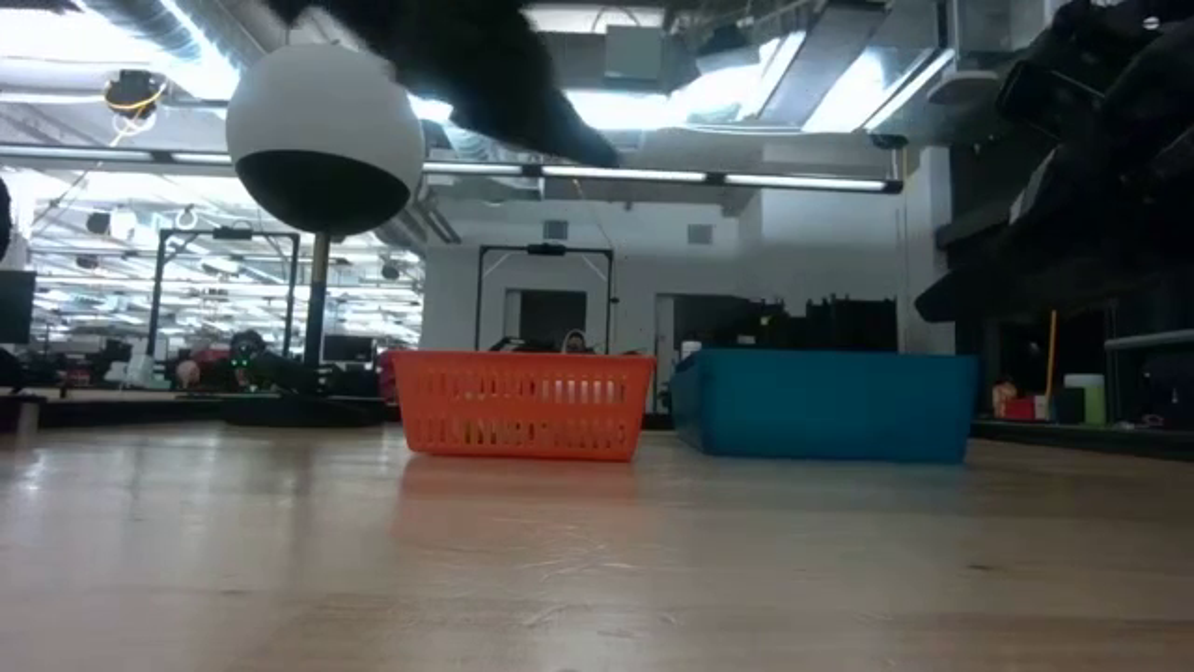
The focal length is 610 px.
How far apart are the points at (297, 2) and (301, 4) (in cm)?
0.3
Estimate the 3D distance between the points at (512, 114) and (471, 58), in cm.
4.4
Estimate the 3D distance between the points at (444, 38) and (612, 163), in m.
0.117
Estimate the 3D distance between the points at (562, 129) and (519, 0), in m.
0.080
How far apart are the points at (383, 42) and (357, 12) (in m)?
0.022
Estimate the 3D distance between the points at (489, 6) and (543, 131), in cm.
6.6
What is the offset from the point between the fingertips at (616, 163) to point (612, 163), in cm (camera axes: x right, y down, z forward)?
-0.2, 0.1, -0.4
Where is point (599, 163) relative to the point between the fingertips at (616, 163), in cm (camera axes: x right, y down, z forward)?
-1.0, 0.1, -0.5
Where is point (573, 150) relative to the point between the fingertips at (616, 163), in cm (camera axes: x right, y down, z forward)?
-2.4, -0.5, -0.8
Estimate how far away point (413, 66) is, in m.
0.257
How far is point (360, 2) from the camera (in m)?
0.321
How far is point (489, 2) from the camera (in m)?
0.312
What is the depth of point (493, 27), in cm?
30.5
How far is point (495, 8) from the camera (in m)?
0.314
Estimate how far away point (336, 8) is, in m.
0.332
